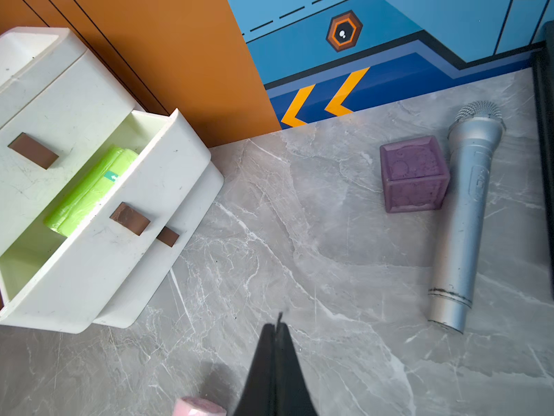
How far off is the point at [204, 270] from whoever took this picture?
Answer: Along the camera's viewing axis, the point at [204, 270] is 34.2 centimetres out.
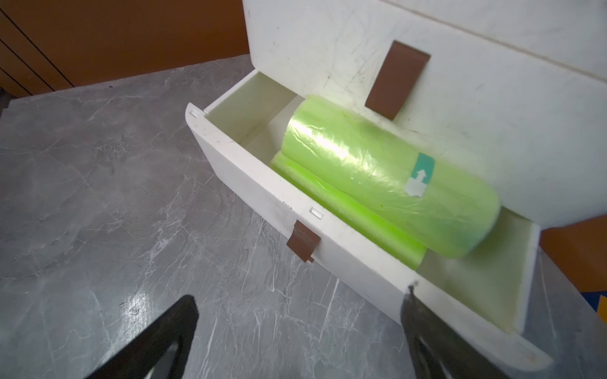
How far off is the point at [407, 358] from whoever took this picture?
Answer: Along the camera's viewing axis, the point at [407, 358] is 22.6 centimetres out.
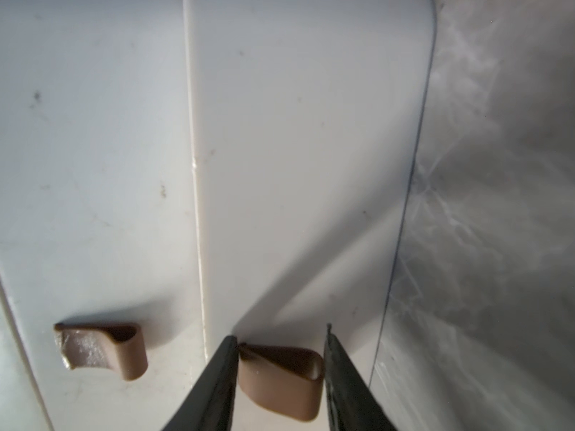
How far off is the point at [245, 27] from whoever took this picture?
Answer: Along the camera's viewing axis, the point at [245, 27] is 6.4 centimetres out.
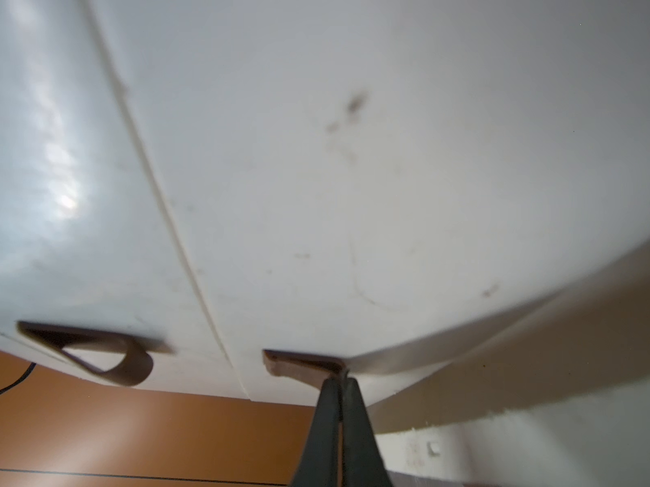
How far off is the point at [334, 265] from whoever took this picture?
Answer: Along the camera's viewing axis, the point at [334, 265] is 5.0 centimetres out.
